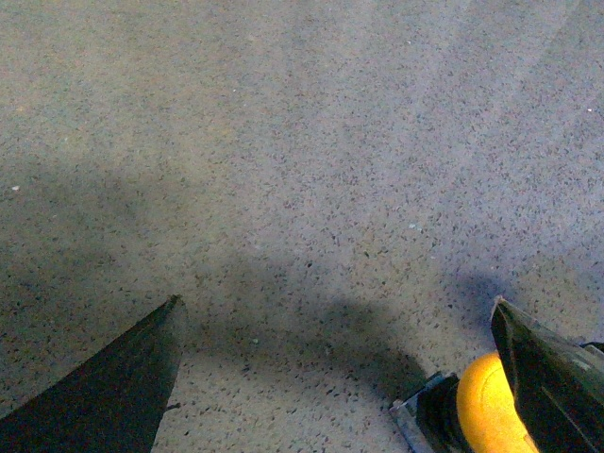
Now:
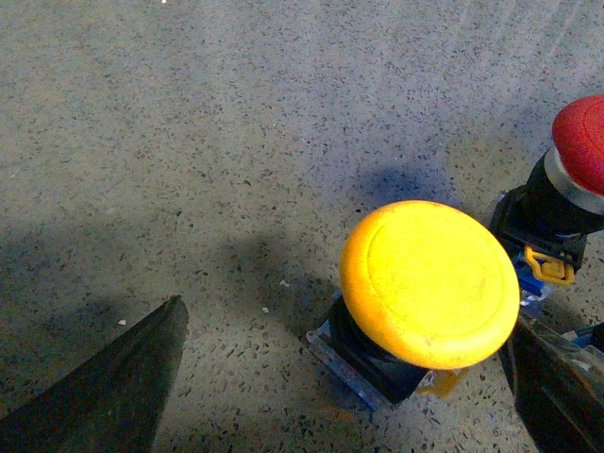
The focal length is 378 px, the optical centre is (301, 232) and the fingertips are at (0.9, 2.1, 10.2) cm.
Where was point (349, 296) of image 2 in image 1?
[464, 413]
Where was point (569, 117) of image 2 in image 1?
out of view
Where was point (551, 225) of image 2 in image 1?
out of view
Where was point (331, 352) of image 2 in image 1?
[412, 423]
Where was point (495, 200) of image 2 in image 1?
[570, 333]
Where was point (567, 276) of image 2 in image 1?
out of view
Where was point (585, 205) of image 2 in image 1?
out of view
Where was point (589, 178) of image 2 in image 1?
out of view
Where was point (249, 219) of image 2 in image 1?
[362, 286]
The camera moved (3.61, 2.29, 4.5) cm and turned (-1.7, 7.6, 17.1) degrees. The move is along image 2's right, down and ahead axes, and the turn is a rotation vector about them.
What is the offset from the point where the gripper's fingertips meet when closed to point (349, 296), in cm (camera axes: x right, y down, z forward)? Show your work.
Match in image 1: (464, 413)
Lens distortion: small
With the camera's turn undone = (464, 413) rotated by (1.7, -7.6, -17.1) degrees = (447, 345)
Parallax in x = 447 - 349 = 98 px
Pixels from centre = 447 - 301 = 146 px
Depth = (focal length × move right - pixels from centre × move ahead) / parallax = (378 × 3.61 - 146 × 4.5) / 98 = (1364.58 - 657) / 98 = 707.58 / 98 = 7.2 cm
Right of the camera = (x - centre x) × depth / focal length = (349 - 301) × 7.2 / 378 = 0.9 cm
Down from the camera = (y - centre y) × depth / focal length = (296 - 232) × 7.2 / 378 = 1.2 cm
From the fingertips = (right, down, depth) - fingertips = (0.9, 1.2, 7.2) - (0.9, 2.1, 10.2) = (0.0, -0.9, -3.0) cm
Between the fingers? no
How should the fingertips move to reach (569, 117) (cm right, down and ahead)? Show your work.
Match in image 1: out of view, so can't triangulate
Depth ≈ 11.0 cm
Right of the camera = (x - centre x) × depth / focal length = (569 - 301) × 11.0 / 378 = 7.8 cm
Down from the camera = (y - centre y) × depth / focal length = (117 - 232) × 11.0 / 378 = -3.3 cm
From the fingertips = (right, down, depth) - fingertips = (7.8, -3.3, 11.0) - (0.9, 2.1, 10.2) = (6.9, -5.4, 0.8) cm
Between the fingers? no
